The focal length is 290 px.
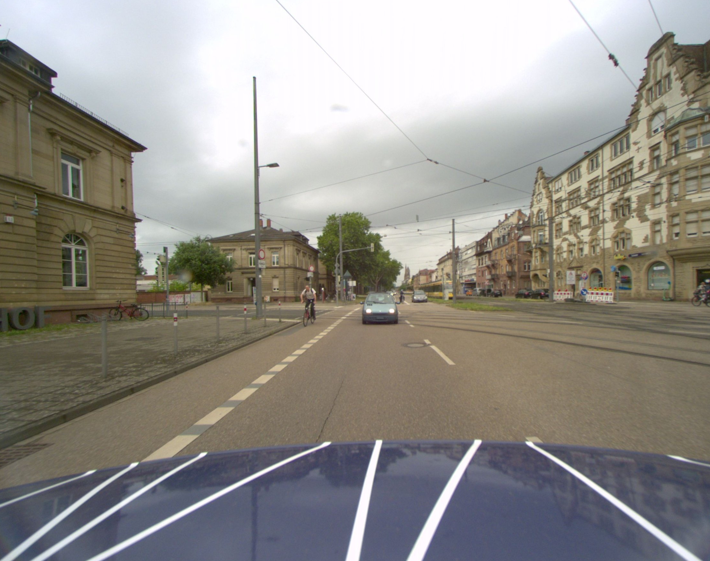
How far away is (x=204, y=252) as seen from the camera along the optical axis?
1545 inches

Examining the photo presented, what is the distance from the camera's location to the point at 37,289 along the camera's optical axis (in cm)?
1339

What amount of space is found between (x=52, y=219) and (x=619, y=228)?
46043 millimetres

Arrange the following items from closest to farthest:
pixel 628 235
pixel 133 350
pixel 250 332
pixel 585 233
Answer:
pixel 133 350 → pixel 250 332 → pixel 628 235 → pixel 585 233

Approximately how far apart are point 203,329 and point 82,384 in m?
7.80

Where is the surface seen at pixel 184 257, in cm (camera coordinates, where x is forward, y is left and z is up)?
(3772, 2036, 273)

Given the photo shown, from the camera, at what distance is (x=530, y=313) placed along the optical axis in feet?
58.4

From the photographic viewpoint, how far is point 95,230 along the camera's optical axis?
1647cm

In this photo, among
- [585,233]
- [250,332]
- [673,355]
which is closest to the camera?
[673,355]

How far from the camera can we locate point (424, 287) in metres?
71.5

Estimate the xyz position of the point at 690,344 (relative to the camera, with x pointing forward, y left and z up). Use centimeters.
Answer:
(724, -932, -176)

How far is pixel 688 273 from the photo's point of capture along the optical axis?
2281 centimetres

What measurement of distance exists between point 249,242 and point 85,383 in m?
42.9

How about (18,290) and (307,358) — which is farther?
(18,290)

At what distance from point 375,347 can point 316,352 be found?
1697 millimetres

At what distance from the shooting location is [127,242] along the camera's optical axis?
1824 centimetres

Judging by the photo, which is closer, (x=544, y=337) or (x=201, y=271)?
(x=544, y=337)

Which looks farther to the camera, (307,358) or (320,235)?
(320,235)

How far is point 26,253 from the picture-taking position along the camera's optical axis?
13063mm

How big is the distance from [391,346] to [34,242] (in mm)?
15373

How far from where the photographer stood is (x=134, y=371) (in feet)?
21.6

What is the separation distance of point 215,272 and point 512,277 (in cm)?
5455

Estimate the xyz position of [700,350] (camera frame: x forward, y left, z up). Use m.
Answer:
(6.47, -8.61, -1.73)
